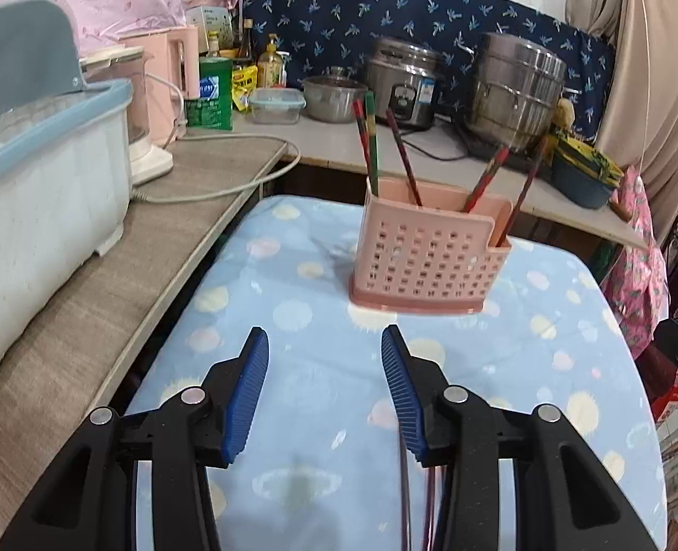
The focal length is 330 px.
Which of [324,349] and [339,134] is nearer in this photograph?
[324,349]

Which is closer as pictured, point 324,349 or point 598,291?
point 324,349

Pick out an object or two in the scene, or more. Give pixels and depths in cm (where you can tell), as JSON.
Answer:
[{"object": "pink perforated utensil holder", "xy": [428, 265], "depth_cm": 35.9}, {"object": "blue dotted tablecloth", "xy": [543, 359], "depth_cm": 36.0}, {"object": "pink kettle", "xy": [169, 64], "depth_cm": 45.4}, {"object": "power cord", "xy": [228, 191]}, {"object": "blender", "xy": [138, 128], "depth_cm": 43.8}]

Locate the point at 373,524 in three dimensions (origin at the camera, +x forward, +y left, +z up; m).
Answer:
(0.216, -0.032, -0.214)

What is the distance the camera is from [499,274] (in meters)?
0.482

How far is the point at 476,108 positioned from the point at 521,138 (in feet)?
0.507

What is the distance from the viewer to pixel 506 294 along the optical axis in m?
0.449

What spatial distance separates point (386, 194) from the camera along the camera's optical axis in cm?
36.2

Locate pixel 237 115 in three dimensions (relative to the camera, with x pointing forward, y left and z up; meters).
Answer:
(0.803, 0.284, 0.448)

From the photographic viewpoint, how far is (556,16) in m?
0.749

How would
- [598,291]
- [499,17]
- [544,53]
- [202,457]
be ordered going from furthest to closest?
[499,17] → [544,53] → [598,291] → [202,457]

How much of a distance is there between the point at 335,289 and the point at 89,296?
0.973 ft

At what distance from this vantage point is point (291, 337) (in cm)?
35.3

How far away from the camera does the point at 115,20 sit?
395 mm

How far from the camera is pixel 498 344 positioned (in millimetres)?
375

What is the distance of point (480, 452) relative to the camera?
0.059 meters

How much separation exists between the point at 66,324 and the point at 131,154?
1.047 ft

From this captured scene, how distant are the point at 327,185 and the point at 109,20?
0.631 m
